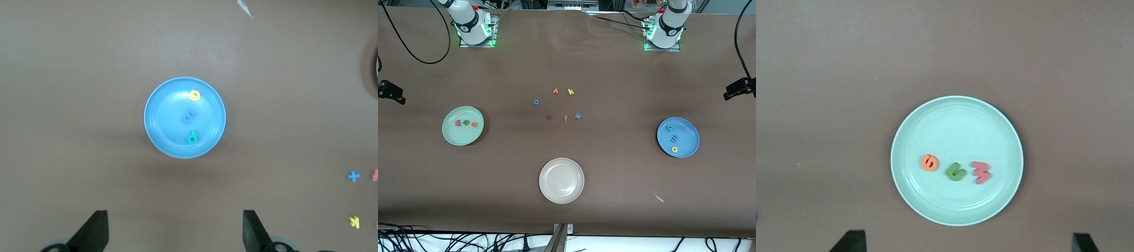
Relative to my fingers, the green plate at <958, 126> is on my left.
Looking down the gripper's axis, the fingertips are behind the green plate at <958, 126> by 37.3 centimeters.
